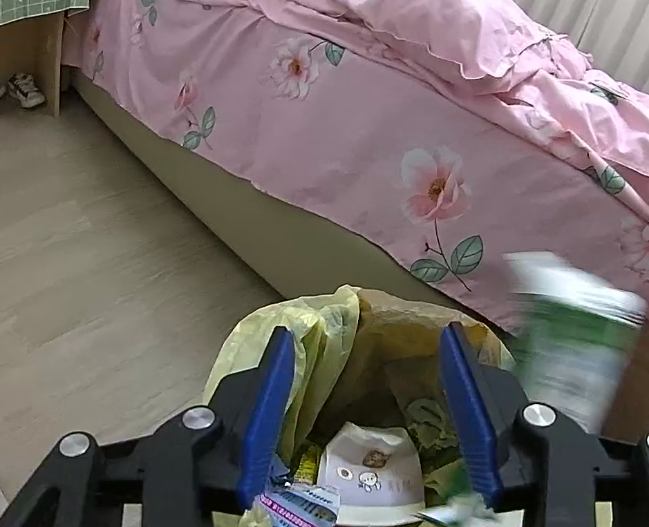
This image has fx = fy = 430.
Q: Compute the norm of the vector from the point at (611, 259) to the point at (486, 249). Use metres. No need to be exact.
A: 0.17 m.
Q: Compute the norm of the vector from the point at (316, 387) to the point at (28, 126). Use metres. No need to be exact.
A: 1.41 m.
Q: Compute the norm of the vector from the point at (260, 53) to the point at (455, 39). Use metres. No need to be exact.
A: 0.38 m.
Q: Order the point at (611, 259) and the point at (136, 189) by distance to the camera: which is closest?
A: The point at (611, 259).
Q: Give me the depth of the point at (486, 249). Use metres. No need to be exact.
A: 0.55 m.
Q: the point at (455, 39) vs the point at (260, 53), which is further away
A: The point at (260, 53).
